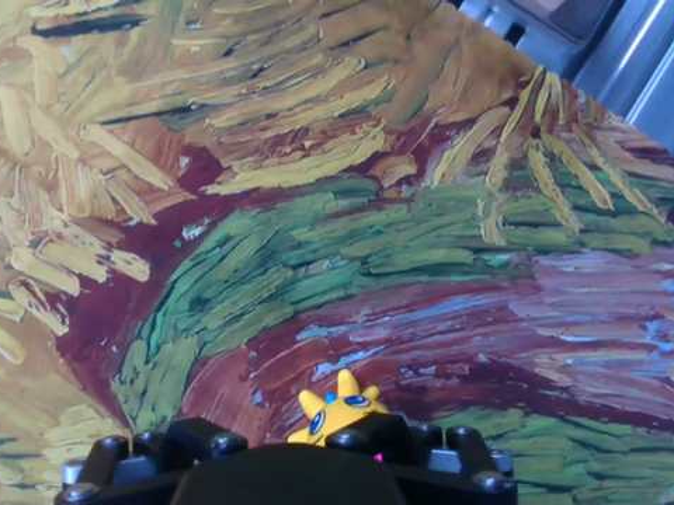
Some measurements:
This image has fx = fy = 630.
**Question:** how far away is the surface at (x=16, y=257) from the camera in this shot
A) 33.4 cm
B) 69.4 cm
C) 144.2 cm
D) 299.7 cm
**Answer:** A)

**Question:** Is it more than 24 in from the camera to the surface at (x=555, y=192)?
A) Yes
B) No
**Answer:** B)

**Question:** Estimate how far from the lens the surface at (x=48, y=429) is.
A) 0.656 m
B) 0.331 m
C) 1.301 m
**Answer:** B)

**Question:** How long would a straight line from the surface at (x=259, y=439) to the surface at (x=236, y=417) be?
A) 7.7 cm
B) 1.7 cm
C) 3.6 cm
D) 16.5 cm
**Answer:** B)

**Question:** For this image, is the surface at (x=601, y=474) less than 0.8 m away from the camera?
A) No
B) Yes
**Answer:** B)

